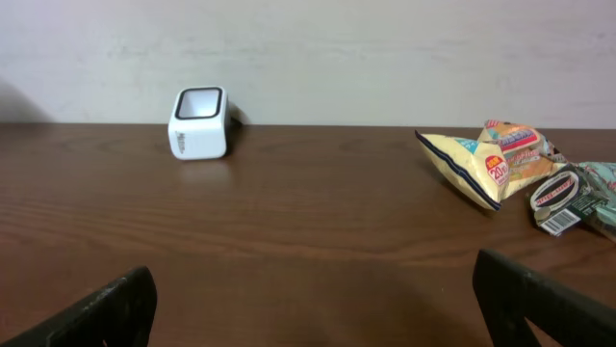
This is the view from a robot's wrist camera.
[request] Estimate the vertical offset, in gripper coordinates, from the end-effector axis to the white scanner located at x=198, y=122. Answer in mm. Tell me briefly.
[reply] Go 59 mm down.
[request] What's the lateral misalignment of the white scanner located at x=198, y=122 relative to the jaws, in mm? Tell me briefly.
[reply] From here, 167 mm left.
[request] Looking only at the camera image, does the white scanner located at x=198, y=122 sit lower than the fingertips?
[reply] No.
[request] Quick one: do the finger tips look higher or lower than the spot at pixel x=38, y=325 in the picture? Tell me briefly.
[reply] The finger tips are higher in the picture.
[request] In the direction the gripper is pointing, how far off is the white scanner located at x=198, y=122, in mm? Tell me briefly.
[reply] Approximately 397 mm.
